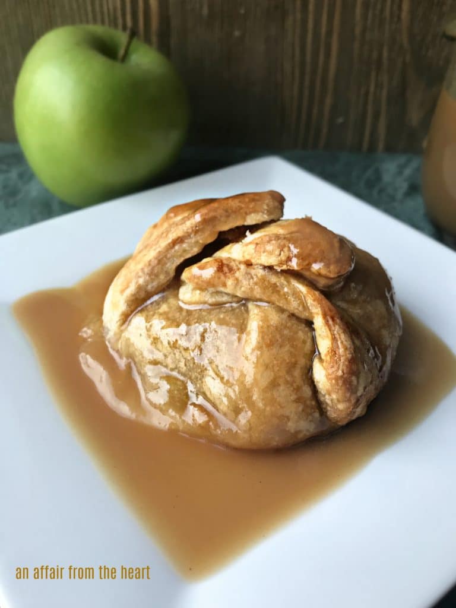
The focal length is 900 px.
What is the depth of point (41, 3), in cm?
44.1
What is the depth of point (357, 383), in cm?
29.8
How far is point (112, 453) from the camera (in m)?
0.300
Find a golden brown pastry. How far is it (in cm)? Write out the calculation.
Pixel: (252, 323)
Opposite edges: (108, 291), (393, 357)
Size in pixels = sqrt((393 - 108)**2 + (357 - 291)**2) = 293 px
True size ~ 10.0 cm
Distance from the camera = focal length * true size / size in pixels = 900 * 10.0 / 293 = 30.7 cm
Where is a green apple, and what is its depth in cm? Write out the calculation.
Pixel: (98, 112)
Opposite edges: (56, 28), (135, 189)
Size in pixels = sqrt((135 - 56)**2 + (189 - 28)**2) = 179 px
True size ~ 8.0 cm
Distance from the camera = focal length * true size / size in pixels = 900 * 8.0 / 179 = 40.2 cm
